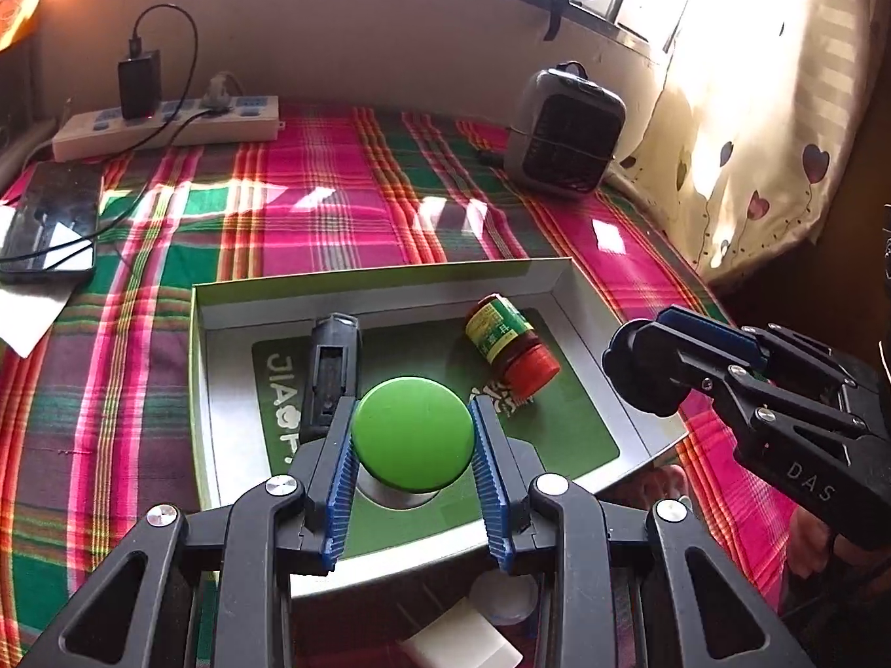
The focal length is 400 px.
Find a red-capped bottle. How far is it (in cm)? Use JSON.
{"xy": [511, 344], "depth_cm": 20.7}
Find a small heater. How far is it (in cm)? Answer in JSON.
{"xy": [567, 135], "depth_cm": 36.4}
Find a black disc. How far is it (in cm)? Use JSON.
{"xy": [642, 383], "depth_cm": 15.1}
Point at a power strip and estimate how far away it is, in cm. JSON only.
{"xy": [238, 127], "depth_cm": 34.5}
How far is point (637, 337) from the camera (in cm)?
15.1
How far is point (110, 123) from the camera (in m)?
0.301
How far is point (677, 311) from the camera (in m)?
0.159
